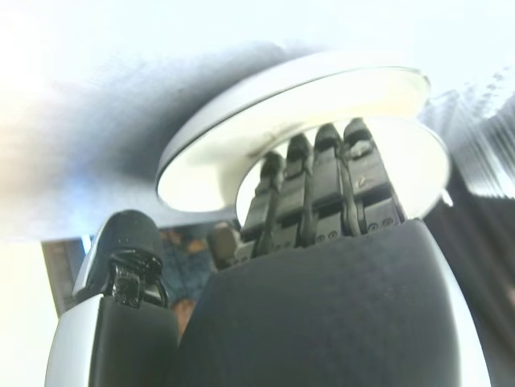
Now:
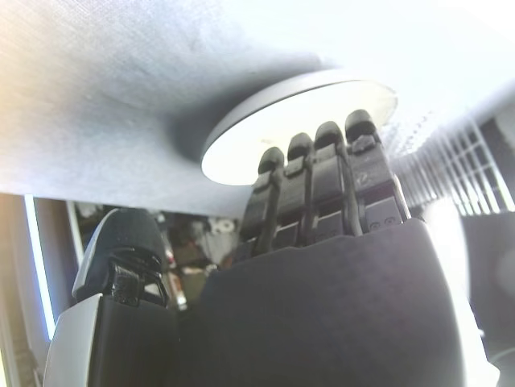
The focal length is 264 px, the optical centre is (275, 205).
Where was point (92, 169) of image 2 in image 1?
[70, 216]
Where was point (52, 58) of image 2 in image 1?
out of view
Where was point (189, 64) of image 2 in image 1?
[76, 105]
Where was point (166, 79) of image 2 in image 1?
[62, 128]
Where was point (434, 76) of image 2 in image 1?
[493, 23]
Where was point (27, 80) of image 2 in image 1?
out of view
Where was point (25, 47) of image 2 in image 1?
out of view
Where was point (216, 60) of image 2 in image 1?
[109, 90]
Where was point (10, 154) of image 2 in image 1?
out of view
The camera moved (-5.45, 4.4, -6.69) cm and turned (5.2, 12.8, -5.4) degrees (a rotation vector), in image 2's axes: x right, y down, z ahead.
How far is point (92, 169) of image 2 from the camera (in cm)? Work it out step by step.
Match in image 1: (70, 216)
Lens distortion: small
Without the rotation = (70, 216) rotated by (-5.2, -12.8, 5.4) degrees = (-50, 218)
Disparity in x = -50 − 92 = -142 px
Pixels from centre = -50 − 275 = -325 px
Depth = (focal length × move right − pixels from centre × move ahead) / disparity = (264 × (-5.45) − (-325) × (-6.69)) / (-142) = (-1438.8 − 2174.25) / (-142) = -3613.05 / (-142) = 25.4 cm
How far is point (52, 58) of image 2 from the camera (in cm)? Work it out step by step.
Match in image 1: out of view, so can't triangulate
Depth by eye ≈ 13.1 cm
